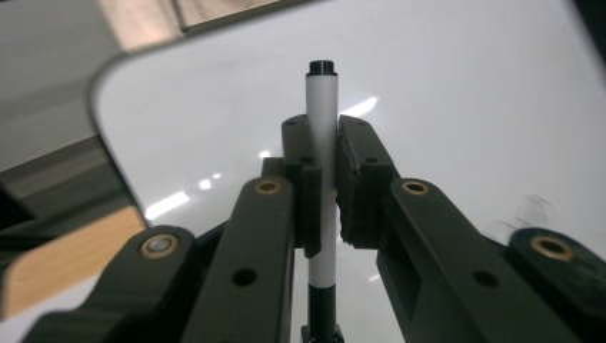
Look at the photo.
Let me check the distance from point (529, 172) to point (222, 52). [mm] The 3D distance between point (529, 172) and point (222, 52) comes to 242 millimeters.
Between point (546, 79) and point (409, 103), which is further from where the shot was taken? Of the two, point (409, 103) and point (546, 79), the farther is point (546, 79).
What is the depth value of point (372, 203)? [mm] The scene depth at point (372, 203) is 85 millimeters.
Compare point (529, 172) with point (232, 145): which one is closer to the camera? Point (529, 172) and point (232, 145) differ in depth, and the closer of them is point (232, 145).
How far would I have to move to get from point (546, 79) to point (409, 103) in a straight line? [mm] The vector from point (546, 79) to point (409, 103) has a length of 137 millimeters.
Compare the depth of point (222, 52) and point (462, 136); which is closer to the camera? Depth-wise, of point (222, 52) and point (462, 136), the nearer is point (222, 52).
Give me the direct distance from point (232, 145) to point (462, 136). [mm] The estimated distance from point (462, 136) to point (232, 145) is 167 millimeters.
